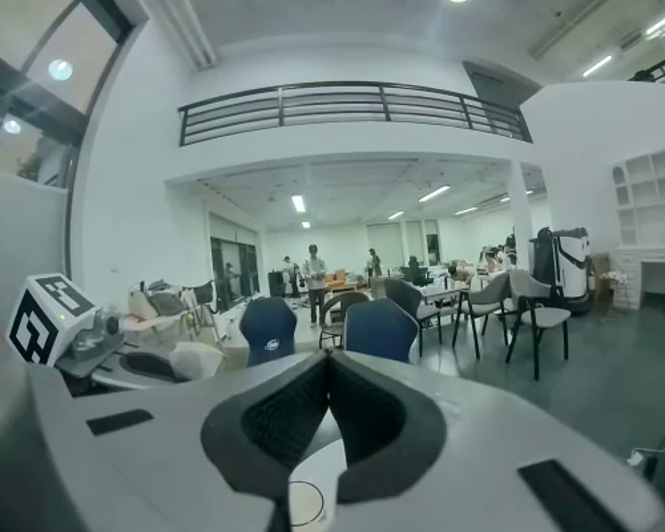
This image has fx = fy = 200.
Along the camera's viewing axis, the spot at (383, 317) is 121.2cm out.
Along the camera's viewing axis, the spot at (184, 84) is 239.3cm out.
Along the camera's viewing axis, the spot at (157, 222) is 232.7cm out.
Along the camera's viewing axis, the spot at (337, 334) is 194.0cm out.
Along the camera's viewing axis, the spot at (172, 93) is 217.1cm out.
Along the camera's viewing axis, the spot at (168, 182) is 245.9cm out.
